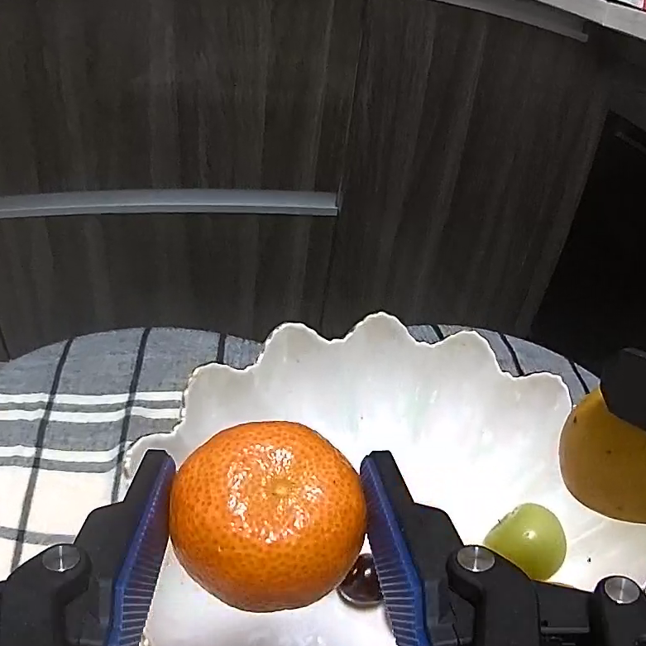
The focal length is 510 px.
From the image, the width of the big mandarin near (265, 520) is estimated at 4.1 cm.
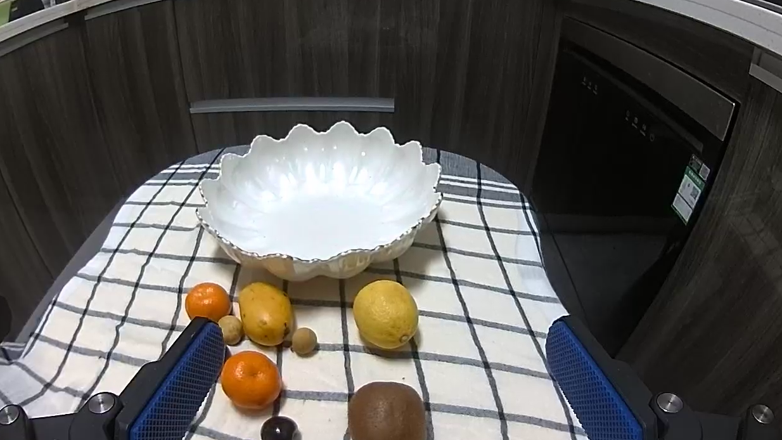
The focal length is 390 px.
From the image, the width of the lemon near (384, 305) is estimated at 5.2 cm.
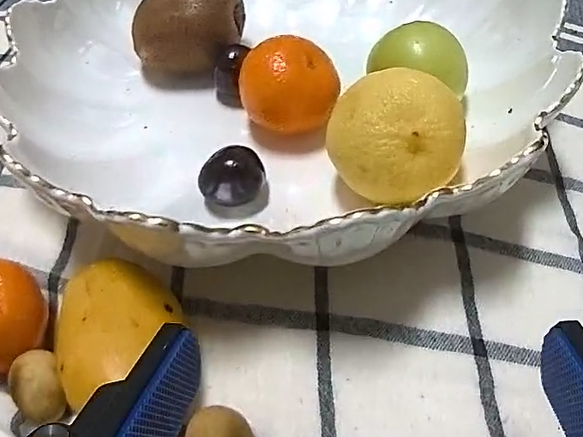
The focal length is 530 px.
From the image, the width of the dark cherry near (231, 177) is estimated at 2.8 cm.
